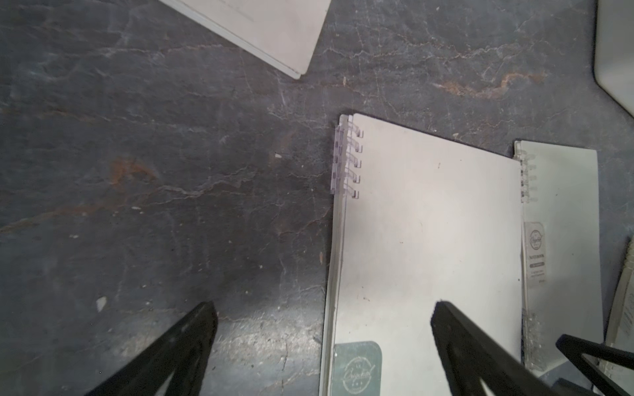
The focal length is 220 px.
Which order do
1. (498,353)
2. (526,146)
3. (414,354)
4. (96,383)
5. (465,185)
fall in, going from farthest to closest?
(526,146), (465,185), (414,354), (96,383), (498,353)

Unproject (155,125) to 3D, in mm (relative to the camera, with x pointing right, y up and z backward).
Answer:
(-85, 32, -114)

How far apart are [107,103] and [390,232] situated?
0.17 meters

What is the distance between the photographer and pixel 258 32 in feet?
0.44

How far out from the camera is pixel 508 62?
22.8 cm

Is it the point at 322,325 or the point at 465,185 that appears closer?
the point at 322,325

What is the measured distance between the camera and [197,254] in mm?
118

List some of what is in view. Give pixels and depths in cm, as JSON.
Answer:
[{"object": "pages", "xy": [332, 267], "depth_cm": 14.5}]

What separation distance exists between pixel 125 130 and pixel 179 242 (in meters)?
0.06

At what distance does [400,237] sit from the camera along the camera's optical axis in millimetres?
156

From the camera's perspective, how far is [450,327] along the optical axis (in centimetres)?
8.3

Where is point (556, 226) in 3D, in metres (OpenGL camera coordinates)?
(0.250, -0.035, -0.234)

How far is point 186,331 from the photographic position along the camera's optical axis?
0.08 meters

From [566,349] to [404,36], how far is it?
0.30 m

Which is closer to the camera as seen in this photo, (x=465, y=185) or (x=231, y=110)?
(x=231, y=110)

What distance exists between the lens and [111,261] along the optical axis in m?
0.10

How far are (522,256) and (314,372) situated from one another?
217mm

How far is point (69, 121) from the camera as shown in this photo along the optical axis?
0.10m
